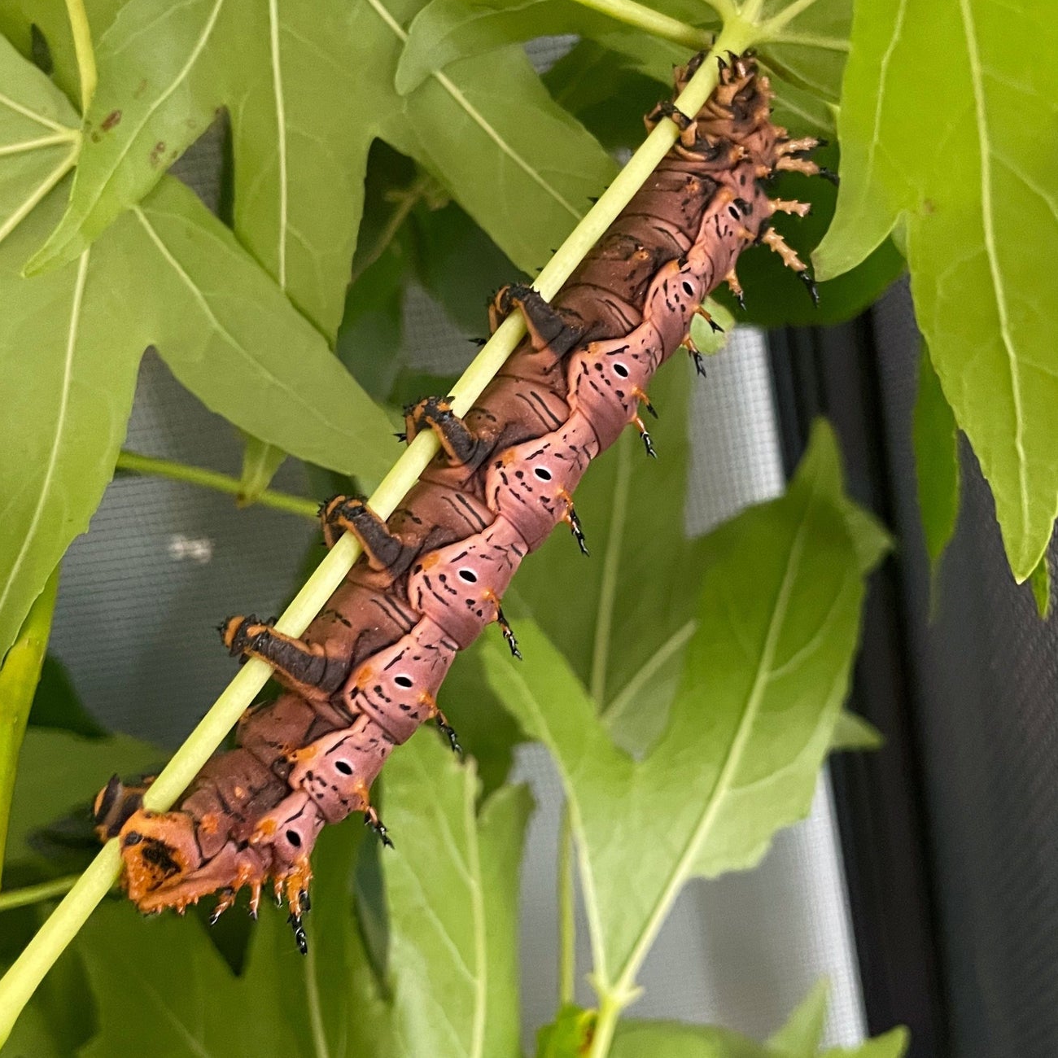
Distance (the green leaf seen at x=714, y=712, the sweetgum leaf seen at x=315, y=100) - 8.5 centimetres
